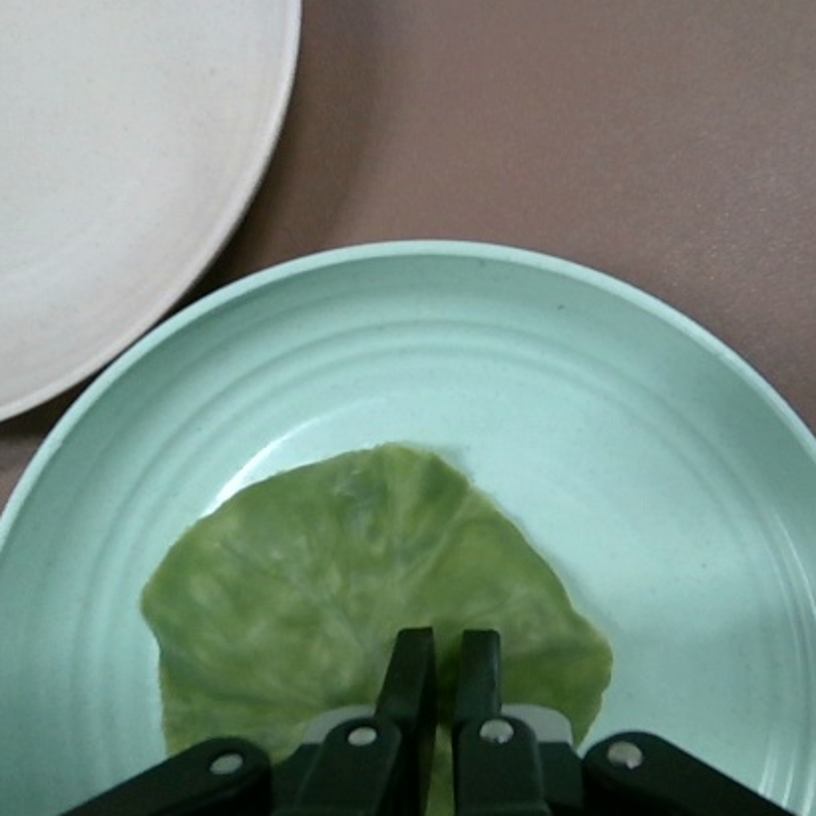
**Relative to the gripper's current aim, how far over and up or down is the mint green plate located at <689, 512>? No need to be exact.**
5 centimetres to the right; 3 centimetres up.

**Relative to the gripper's current aim, how far over and up or down is the cream plate located at <76, 74>? No need to be exact.**
10 centimetres to the left; 14 centimetres up.

**From the fingertips, how far forward (along the gripper axis) is the cream plate located at <76, 74>? No need to be exact.**
5 centimetres.

